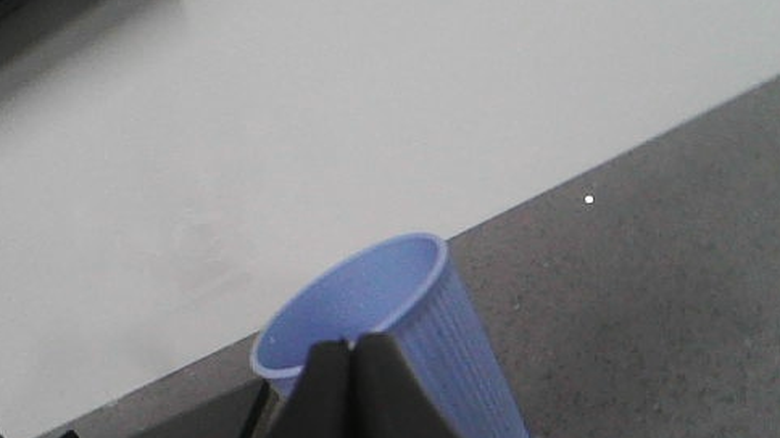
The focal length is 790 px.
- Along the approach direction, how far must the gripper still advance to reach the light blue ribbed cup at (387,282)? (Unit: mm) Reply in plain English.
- 179mm ahead.
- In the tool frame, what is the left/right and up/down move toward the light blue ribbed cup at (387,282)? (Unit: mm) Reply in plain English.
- The gripper should go 14mm right and 76mm down.
